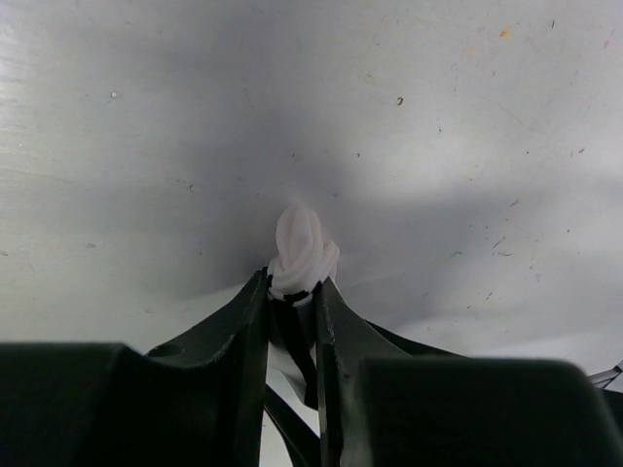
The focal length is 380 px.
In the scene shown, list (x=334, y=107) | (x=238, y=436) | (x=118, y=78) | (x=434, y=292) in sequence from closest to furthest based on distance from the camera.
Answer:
(x=238, y=436) → (x=118, y=78) → (x=334, y=107) → (x=434, y=292)

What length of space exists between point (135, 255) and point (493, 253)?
0.19 meters

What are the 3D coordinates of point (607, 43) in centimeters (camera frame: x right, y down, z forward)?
(12.1, -7.8, 15.3)

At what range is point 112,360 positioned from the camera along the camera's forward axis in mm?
33

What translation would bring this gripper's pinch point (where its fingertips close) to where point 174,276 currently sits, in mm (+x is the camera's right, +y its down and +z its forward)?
(-43, -3, -11)

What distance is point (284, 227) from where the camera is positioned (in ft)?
0.46

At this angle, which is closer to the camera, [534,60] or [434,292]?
[534,60]

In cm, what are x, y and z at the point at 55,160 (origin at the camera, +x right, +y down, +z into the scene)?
(-6.7, -2.0, 9.9)

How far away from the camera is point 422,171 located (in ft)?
0.51

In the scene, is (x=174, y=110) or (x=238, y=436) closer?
(x=238, y=436)

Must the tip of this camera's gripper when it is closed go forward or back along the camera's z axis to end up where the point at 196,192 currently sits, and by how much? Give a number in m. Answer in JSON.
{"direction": "back", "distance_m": 0.028}

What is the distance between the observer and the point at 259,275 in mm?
137

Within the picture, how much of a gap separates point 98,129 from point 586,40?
177mm

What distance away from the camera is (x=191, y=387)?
0.150 ft

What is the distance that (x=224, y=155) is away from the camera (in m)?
0.12

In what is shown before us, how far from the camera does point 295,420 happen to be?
14.2 centimetres

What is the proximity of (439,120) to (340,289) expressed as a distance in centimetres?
8.7

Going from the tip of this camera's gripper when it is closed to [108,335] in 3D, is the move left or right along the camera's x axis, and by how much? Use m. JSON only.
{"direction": "left", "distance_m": 0.070}

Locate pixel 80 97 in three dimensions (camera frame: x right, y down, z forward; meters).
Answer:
(-0.057, -0.034, 0.093)

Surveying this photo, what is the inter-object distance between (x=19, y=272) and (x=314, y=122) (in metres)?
0.10

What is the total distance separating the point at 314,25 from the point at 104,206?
0.08m

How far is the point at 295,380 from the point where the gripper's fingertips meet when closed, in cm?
4.8

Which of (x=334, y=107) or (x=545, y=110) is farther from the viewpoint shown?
(x=545, y=110)

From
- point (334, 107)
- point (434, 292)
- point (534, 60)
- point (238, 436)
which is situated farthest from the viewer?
point (434, 292)

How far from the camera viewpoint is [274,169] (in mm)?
128

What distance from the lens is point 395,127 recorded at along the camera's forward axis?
0.14 meters

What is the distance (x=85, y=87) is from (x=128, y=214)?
0.04 m
